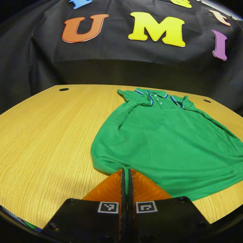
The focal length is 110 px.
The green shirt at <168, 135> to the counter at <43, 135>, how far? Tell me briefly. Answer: roughly 29.0 centimetres
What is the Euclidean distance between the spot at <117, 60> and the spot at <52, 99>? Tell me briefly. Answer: About 40.7 centimetres, straight-line.
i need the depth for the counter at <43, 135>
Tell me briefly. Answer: It's about 19.8 centimetres away.
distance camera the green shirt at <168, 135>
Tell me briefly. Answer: Depth: 23.5 centimetres.
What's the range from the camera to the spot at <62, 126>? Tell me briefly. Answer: Roughly 23.4 centimetres.
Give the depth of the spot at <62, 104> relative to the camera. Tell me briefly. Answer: It's roughly 33.7 centimetres from the lens.
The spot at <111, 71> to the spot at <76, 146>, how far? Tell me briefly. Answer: Roughly 53.0 centimetres.
